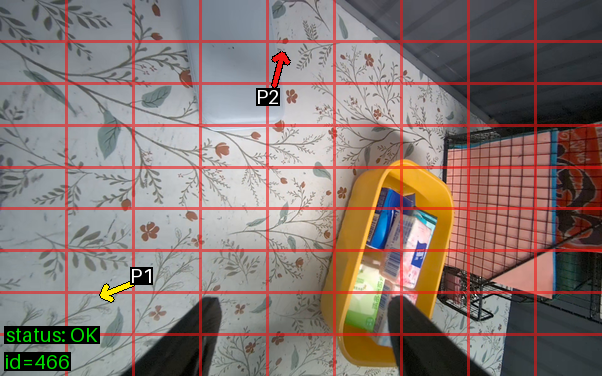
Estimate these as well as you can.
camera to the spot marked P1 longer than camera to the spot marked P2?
no
